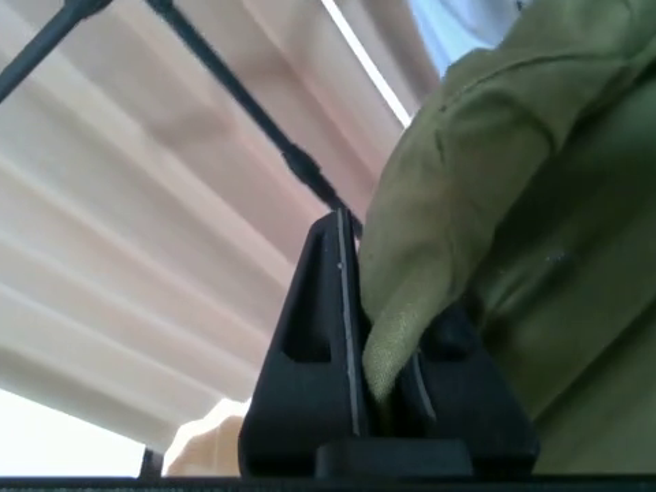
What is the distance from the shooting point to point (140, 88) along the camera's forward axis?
733 mm

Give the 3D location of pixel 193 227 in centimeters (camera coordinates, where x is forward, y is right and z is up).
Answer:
(94.4, -29.1, 4.0)

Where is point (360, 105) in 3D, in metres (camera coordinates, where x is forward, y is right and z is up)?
(0.817, 0.058, 0.260)

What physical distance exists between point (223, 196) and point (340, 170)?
0.25m

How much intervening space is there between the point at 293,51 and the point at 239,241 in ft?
1.43

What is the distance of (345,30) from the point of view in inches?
28.01

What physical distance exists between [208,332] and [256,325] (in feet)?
0.43

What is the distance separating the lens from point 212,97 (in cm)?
77.3

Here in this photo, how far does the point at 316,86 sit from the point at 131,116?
0.33m

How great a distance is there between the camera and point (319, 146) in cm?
87.1

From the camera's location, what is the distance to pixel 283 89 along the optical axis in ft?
2.57

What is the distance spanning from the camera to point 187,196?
89.0 cm

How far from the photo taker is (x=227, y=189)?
90.1 centimetres

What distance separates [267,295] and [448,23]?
753 mm

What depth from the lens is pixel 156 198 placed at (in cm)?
87.5

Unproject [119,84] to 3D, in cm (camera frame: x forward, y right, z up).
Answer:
(71.6, -34.3, 26.7)

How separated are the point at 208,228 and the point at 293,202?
19.3cm

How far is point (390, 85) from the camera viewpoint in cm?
78.0
